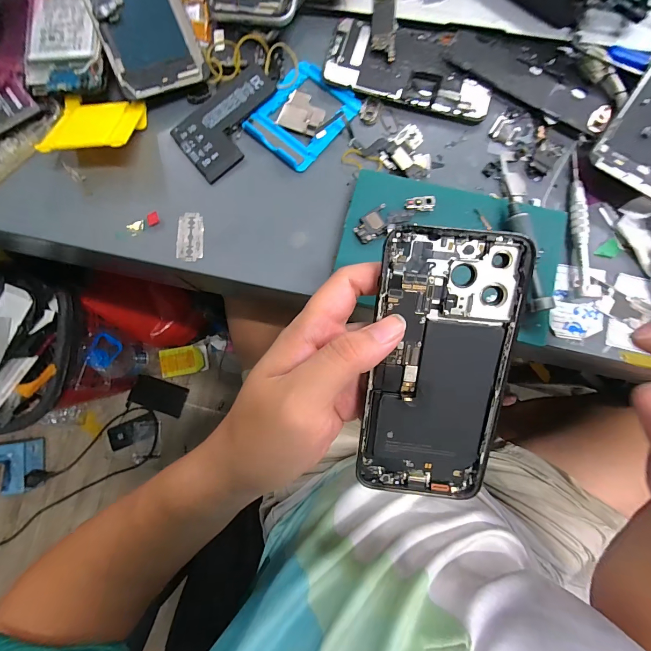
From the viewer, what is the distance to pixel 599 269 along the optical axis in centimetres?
26.5

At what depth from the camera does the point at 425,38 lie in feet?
0.95

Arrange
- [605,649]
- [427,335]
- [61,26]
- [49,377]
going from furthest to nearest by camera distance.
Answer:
[49,377] → [61,26] → [605,649] → [427,335]

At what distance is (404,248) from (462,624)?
241 mm

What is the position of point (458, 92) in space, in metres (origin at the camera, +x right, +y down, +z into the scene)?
(0.115, -0.201, 0.280)

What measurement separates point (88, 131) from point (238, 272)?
0.16 metres

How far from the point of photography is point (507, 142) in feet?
0.91

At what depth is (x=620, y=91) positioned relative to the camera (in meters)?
0.27

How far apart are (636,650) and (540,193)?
348 millimetres

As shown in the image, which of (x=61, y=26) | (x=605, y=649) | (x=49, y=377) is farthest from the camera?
(x=49, y=377)

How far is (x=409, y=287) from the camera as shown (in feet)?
0.58

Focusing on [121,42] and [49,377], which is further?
[49,377]

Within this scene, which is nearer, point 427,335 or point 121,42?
point 427,335

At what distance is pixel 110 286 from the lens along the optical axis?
0.76m

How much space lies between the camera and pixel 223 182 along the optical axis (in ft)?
0.92

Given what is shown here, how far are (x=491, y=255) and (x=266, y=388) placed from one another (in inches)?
5.37

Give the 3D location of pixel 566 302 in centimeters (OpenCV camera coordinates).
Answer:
(19.5, -1.8, 26.4)

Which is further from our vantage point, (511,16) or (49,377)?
(49,377)

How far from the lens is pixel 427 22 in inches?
11.41

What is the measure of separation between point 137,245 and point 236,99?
15.0 cm

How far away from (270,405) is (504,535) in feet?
1.12

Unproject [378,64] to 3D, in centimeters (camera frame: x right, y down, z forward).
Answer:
(4.6, -22.6, 28.2)

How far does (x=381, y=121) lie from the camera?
0.932ft
